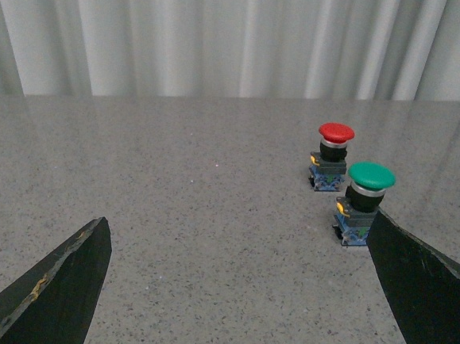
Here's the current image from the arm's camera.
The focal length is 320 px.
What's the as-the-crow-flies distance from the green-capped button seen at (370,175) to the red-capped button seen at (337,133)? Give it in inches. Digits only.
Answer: 3.3
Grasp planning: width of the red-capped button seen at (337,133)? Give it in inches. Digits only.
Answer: 1.4
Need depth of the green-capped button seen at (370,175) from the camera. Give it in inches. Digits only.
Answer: 10.8
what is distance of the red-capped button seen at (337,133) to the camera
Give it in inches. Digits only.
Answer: 13.7
